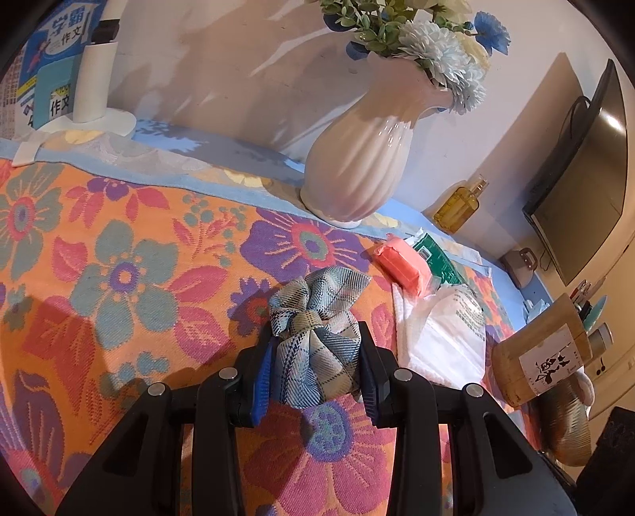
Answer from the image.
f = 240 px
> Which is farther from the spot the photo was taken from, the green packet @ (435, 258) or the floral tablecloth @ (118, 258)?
the green packet
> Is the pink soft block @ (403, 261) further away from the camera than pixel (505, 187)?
no
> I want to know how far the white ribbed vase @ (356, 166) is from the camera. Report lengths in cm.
about 18.7 cm
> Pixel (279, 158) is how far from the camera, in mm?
about 296 mm
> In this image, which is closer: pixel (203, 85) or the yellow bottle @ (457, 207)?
pixel (203, 85)
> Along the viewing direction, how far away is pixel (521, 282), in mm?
about 530 mm
